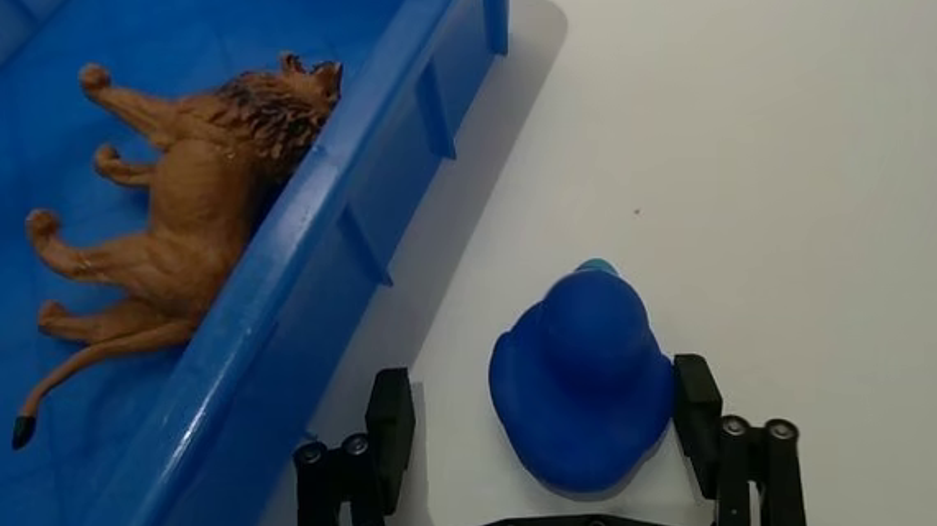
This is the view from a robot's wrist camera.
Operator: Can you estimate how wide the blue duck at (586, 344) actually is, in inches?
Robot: A grasp on the blue duck at (586, 344) requires a jaw opening of about 1.8 in.
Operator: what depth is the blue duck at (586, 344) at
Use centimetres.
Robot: From the lens, the blue duck at (586, 344) is about 14.9 cm away.
